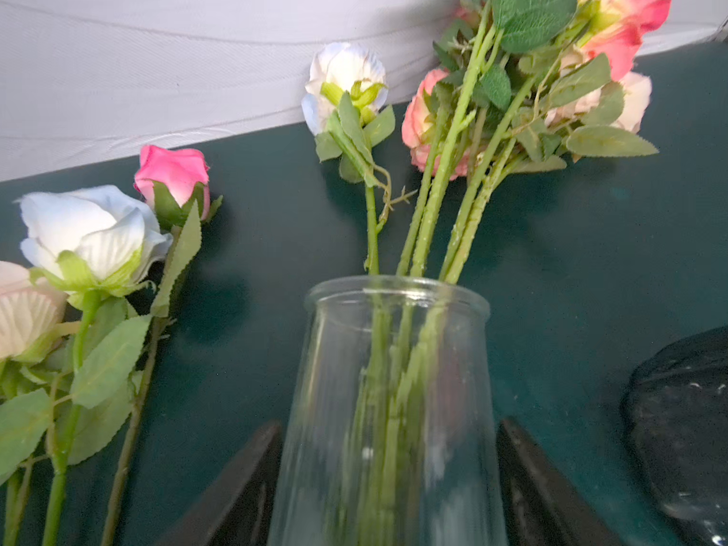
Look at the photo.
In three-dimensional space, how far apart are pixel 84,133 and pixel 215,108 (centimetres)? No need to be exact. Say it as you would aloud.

twelve centimetres

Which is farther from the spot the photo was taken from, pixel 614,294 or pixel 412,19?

pixel 412,19

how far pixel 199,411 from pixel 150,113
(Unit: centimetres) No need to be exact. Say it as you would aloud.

twenty-six centimetres

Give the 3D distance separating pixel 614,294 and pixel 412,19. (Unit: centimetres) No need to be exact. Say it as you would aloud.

twenty-eight centimetres

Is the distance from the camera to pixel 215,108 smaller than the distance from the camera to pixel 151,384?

no

